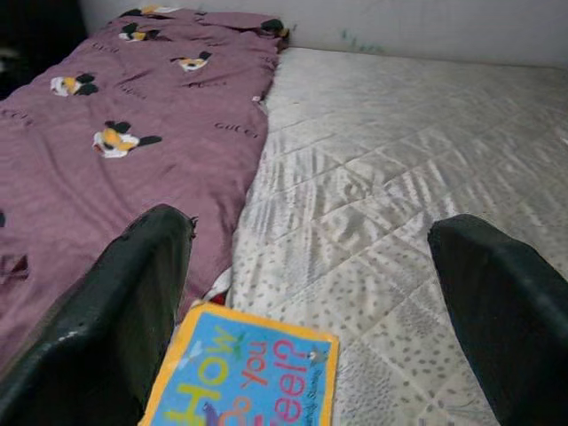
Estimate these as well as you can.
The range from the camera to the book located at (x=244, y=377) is 15 in.
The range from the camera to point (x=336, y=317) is 18 in.
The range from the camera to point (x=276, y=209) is 25 in.
